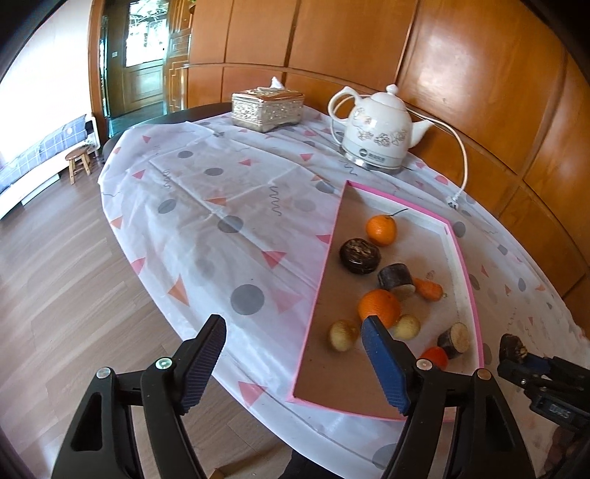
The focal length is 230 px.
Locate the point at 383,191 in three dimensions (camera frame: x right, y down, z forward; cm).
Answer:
(15.4, -11.2, 35.6)

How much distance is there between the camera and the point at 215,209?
0.904 ft

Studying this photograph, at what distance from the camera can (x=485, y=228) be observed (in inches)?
15.30

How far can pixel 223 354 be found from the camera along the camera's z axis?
0.611ft

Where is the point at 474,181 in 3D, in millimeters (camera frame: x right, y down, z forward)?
(452, -187, 410)

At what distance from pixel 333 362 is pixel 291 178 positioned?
28.0 centimetres

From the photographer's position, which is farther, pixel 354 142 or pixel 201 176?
pixel 354 142

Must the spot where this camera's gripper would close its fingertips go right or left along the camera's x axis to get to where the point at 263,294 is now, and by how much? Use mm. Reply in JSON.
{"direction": "left", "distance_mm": 28}

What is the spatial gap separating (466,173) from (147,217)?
0.568 metres

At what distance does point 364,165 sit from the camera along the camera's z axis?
1.457 feet

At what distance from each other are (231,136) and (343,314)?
449 millimetres

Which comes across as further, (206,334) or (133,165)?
(133,165)

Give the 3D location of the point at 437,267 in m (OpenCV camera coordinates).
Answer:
(0.200, 0.015, 0.268)

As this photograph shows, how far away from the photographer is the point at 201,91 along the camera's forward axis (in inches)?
35.13

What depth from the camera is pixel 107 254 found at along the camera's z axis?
0.790 metres

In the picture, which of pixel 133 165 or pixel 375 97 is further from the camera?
pixel 375 97

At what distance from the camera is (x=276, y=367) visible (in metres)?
0.173

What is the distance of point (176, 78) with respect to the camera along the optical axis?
1485 millimetres

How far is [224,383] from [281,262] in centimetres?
13.3

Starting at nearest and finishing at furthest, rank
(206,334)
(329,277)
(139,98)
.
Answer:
(206,334), (329,277), (139,98)

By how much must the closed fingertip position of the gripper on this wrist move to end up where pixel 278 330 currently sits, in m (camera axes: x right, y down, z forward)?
(-0.013, 0.029, 0.057)

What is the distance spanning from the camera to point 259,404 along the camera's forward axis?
16.3cm

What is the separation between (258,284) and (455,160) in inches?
21.62

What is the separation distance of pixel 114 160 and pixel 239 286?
1.262 feet

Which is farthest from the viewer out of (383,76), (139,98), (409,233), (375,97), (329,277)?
(139,98)

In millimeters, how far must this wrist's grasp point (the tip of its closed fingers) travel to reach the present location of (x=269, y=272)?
98

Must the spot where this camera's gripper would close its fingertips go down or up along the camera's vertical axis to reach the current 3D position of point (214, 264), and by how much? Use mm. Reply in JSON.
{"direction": "up", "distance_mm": 27}
